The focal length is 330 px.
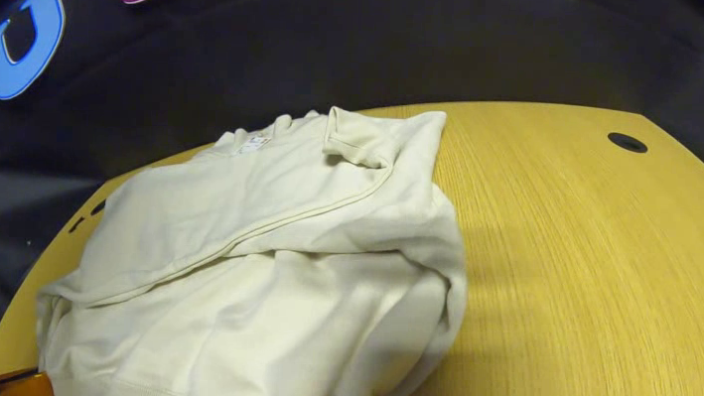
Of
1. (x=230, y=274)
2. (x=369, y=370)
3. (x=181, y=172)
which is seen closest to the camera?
(x=369, y=370)

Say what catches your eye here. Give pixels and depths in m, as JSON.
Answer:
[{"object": "table", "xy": [601, 302], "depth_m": 0.141}]

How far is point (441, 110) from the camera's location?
0.425 metres

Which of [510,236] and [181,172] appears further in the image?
[181,172]

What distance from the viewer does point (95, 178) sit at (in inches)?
22.54

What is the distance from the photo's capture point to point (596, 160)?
0.863 ft

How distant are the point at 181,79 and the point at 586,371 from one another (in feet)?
1.914

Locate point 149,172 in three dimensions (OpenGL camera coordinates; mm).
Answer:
(-273, 56, -374)

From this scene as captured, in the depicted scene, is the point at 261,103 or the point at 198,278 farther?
the point at 261,103

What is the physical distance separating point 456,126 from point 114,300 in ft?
1.429

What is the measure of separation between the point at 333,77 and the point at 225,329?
392 millimetres

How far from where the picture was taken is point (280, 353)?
6.28 inches

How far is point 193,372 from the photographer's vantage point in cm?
15.2

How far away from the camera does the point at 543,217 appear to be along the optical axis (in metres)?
0.213

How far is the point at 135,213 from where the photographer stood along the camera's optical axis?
1.051 ft

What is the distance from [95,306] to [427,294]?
0.320m

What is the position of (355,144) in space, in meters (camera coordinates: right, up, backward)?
(0.004, 0.057, -0.293)

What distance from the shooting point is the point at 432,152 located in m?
0.302
